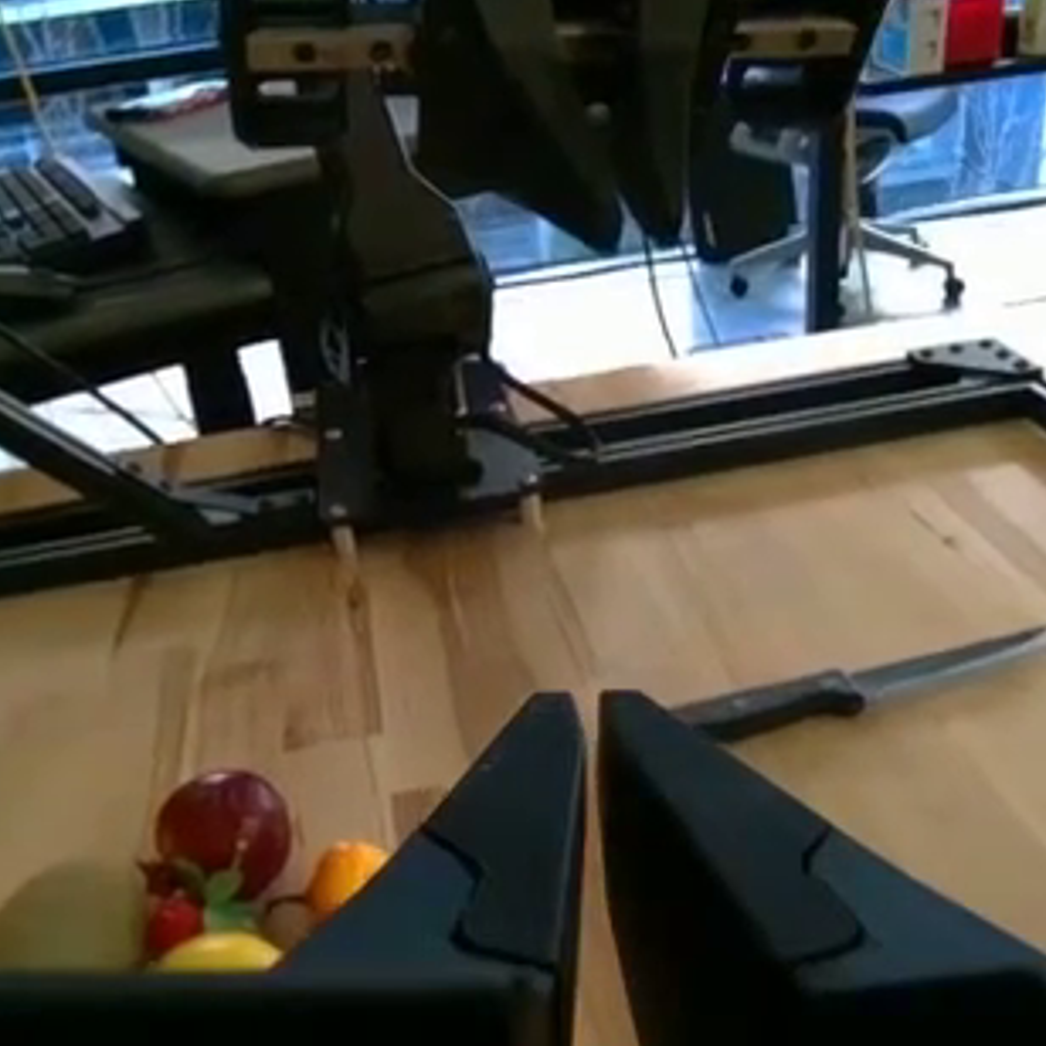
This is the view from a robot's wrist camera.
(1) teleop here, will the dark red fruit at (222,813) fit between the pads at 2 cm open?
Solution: No
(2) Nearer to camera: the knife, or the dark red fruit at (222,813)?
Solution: dark red fruit
